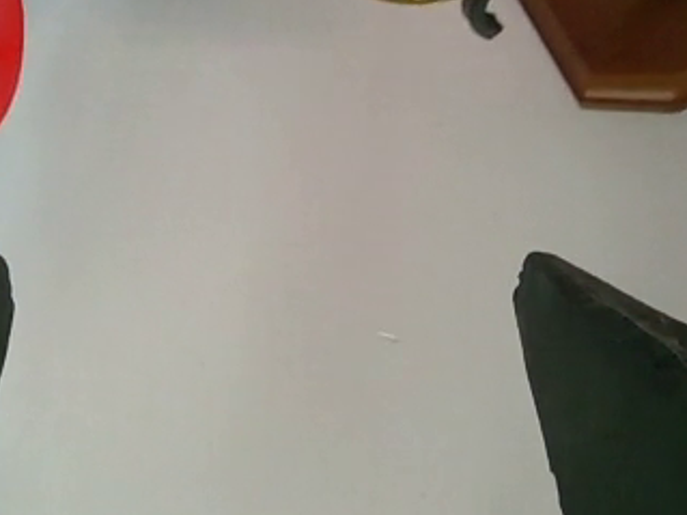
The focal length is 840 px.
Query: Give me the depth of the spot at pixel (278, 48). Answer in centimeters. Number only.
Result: 51.0
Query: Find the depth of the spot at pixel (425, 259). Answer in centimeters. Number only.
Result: 43.7
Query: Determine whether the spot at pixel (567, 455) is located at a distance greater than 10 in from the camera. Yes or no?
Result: No
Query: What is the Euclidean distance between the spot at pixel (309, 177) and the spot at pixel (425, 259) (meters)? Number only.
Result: 0.088
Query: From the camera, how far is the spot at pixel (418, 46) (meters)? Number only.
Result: 0.466
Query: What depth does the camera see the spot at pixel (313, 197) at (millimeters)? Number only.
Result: 476
